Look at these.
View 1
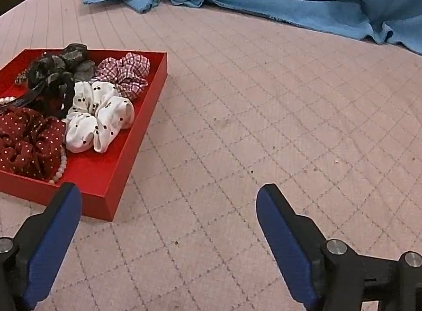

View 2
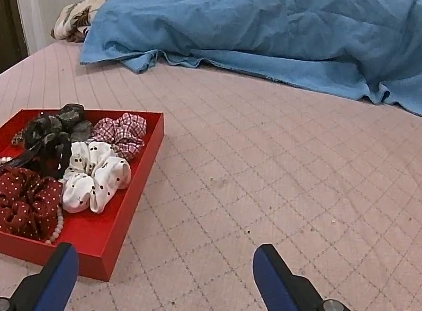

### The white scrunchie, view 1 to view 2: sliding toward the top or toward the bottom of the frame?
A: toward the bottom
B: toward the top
A

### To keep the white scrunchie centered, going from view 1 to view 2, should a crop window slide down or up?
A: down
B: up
A

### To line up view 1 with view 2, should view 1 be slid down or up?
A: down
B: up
A

